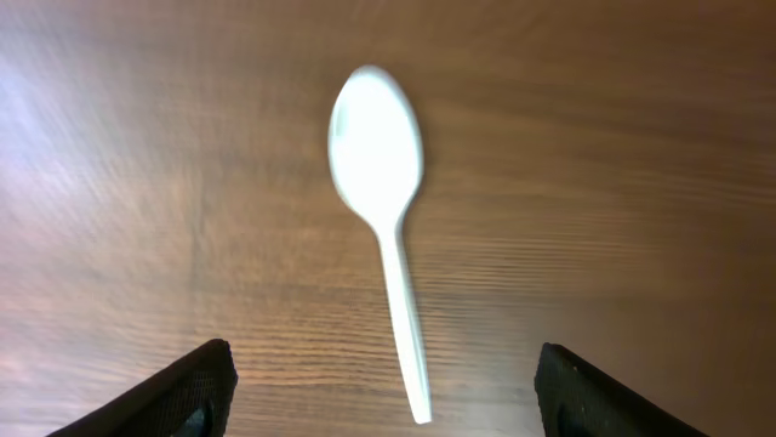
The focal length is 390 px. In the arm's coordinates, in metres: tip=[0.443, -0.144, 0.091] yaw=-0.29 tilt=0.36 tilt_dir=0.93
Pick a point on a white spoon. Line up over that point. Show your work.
White spoon: pixel (376, 152)
Where the gripper would land: (359, 272)
Error right in the image ≈ 0.007 m
Error up in the image ≈ 0.056 m
Image right, in the arm's axes = (cos(yaw), sin(yaw)) = (cos(-0.29), sin(-0.29)) = (0.958, -0.286)
Image up, in the arm's axes = (-sin(yaw), cos(yaw)) = (0.286, 0.958)
Move = error right × image right + error up × image up = 0.007 × (0.958, -0.286) + 0.056 × (0.286, 0.958) = (0.023, 0.052) m
Target = tip + move = (0.443, -0.144) + (0.023, 0.052) = (0.466, -0.092) m
Distance to move = √(0.023² + 0.052²) = 0.057 m
Lined up before the move (within 0.02 m)? 0.057 ≥ 0.02, so no
